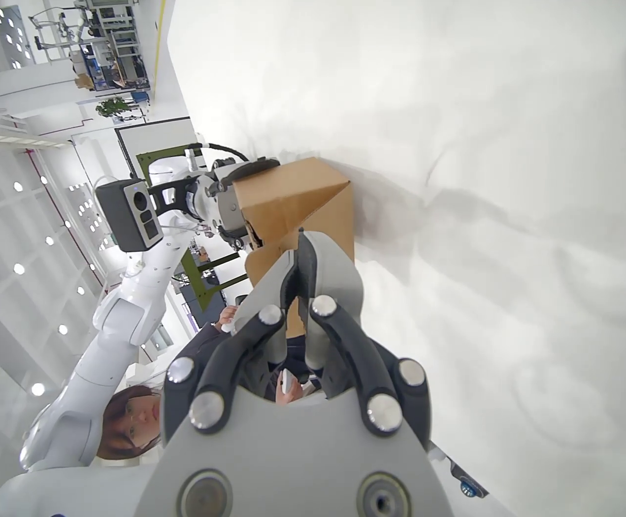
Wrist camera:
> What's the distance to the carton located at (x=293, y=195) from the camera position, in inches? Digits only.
6.7
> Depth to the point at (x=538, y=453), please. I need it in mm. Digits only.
154
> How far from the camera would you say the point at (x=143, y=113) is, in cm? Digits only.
480.2
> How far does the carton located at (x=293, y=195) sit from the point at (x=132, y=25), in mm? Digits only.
5857
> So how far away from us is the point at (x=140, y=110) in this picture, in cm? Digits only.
471.1
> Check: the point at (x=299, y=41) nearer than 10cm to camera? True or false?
false
